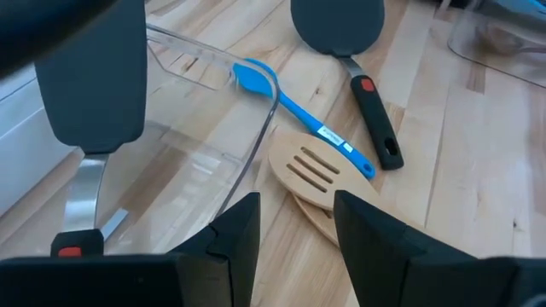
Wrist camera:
**Question:** how far past the point at [89, 154] is the point at [352, 54], depth-wise
Tell me briefly.
**Answer:** Just about 17.7 cm.

**Question:** The point at [84, 114] is how far from the camera? Tell me briefly.
**Answer:** Approximately 19.3 cm.

**Question:** Does the gap between the lens and the point at [272, 165] exceed 10 cm? True or false?
**Answer:** true

**Question:** Is it the case that the point at [433, 44] lies farther from the camera than the point at [200, 246]? True or false?
**Answer:** true

**Question:** Estimate how far from the lens the point at [345, 133] is. Tell me briefly.
**Answer:** Looks like 29.7 cm.

